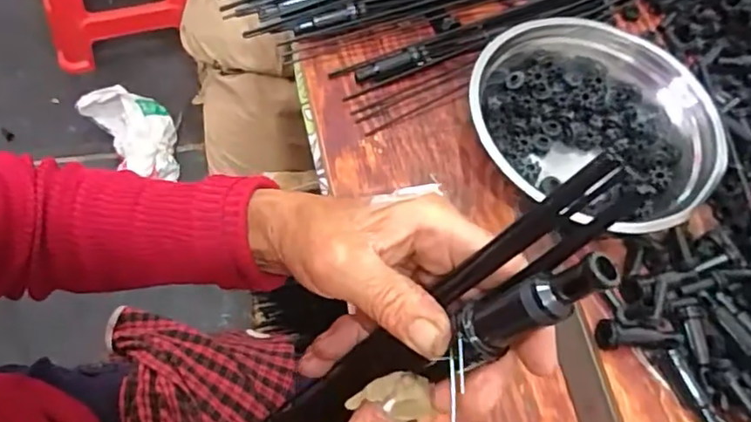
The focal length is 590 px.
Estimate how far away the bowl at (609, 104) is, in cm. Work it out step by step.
Edge pixels: (472, 126), (723, 126)
Real span ≈ 23.1 cm
Apparent span = 723 - 472 = 251 px
Depth = focal length * real span / apparent span = 590 * 23.1 / 251 = 54.3 cm
